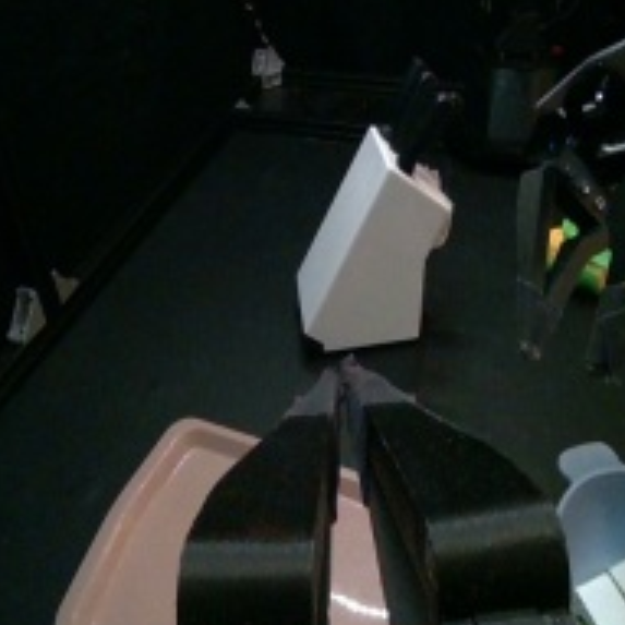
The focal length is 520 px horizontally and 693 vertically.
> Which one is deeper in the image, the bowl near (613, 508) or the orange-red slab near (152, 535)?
orange-red slab
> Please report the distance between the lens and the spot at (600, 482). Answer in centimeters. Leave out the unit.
33.4
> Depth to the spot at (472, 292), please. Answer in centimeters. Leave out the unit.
56.1
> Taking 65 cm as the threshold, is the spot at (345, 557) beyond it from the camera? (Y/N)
N
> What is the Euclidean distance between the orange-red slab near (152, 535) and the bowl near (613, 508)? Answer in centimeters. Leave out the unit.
33.4
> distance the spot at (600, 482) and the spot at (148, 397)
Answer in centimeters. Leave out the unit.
38.3
